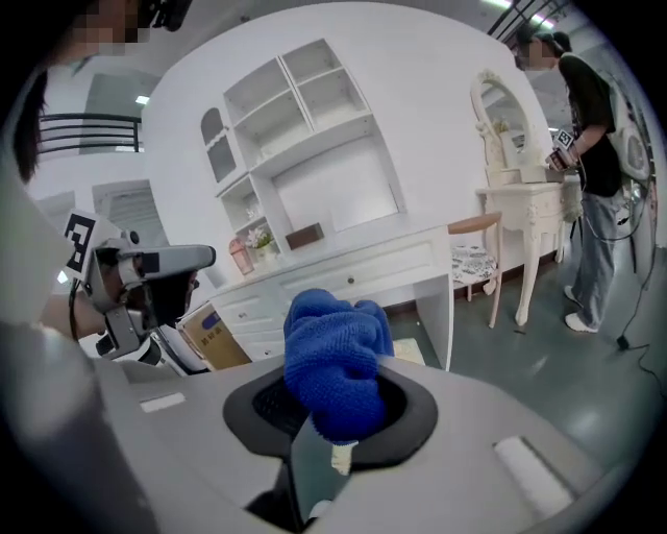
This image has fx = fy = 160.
Prompt: Between the surface at (451, 190) and the surface at (361, 332), which is further from where the shot was taken?
Response: The surface at (451, 190) is farther.

Prompt: So how far away from us is the surface at (348, 131) in this picture (centimetres)?
Response: Approximately 67.2 cm.

Prompt: I want to know how far the surface at (367, 177) is from the camera. (Unit: centimetres)
Response: Estimated at 85.8 cm.

Prompt: The surface at (354, 257) is how far from the camera (centimetres)?
Response: The camera is 44.5 cm from the surface at (354, 257).

